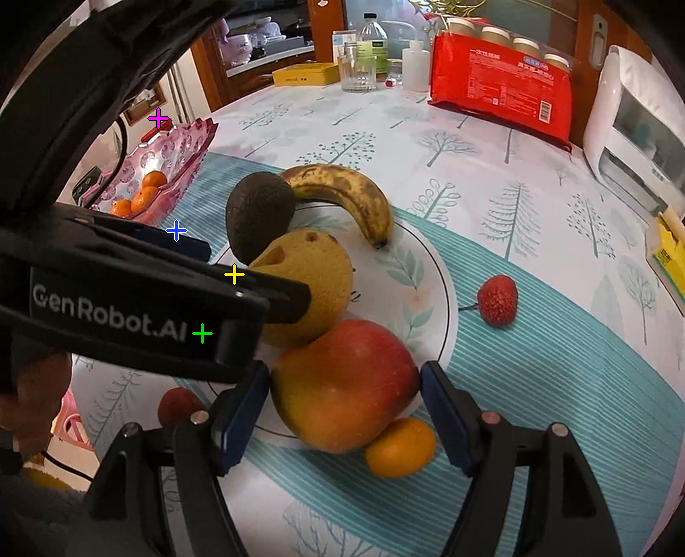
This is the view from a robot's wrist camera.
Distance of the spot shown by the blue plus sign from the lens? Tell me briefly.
24.3 cm, roughly.

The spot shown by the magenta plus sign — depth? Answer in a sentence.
The spot shown by the magenta plus sign sits about 100.5 cm away.

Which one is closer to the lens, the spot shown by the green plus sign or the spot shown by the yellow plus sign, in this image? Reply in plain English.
The spot shown by the green plus sign, by the look of it.

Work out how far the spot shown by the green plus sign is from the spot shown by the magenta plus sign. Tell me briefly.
Around 180.8 cm.

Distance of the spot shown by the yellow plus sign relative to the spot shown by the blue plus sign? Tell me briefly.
Around 24.1 cm.

